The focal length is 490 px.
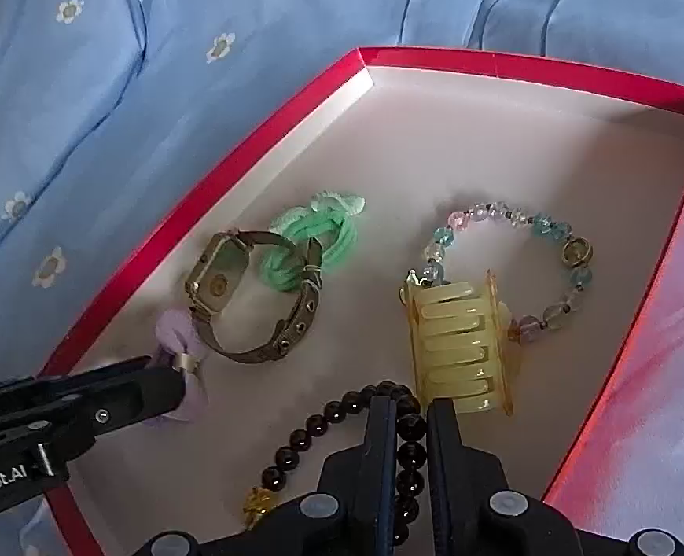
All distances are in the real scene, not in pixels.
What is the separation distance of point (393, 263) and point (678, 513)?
13.7cm

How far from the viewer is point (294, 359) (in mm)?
181

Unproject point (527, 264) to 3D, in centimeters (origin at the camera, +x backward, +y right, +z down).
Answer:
(-16.3, 6.6, -0.5)

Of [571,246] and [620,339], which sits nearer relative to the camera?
[620,339]

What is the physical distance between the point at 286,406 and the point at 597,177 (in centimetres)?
15.1

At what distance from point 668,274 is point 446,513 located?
118mm

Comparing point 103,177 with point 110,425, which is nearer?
point 110,425

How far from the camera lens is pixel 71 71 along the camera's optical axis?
596mm

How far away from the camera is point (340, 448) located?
0.490 feet

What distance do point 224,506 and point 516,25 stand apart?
31.1cm

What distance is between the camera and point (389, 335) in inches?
6.68

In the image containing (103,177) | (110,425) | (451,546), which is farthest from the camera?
(103,177)

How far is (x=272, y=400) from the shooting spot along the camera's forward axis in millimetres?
173

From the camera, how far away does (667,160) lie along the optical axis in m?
0.160

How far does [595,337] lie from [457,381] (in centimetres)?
4.8

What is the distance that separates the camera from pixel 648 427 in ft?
0.360

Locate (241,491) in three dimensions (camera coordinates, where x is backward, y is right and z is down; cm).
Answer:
(-15.3, -3.6, 7.3)

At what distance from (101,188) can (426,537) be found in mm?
453

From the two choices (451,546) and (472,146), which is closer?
(451,546)

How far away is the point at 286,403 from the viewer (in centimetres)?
16.9

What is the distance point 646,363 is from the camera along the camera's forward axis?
0.122 meters

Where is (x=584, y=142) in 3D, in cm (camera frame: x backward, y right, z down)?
(-18.8, 10.5, -6.1)

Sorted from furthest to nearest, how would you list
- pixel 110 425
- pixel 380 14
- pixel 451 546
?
pixel 380 14 > pixel 110 425 > pixel 451 546
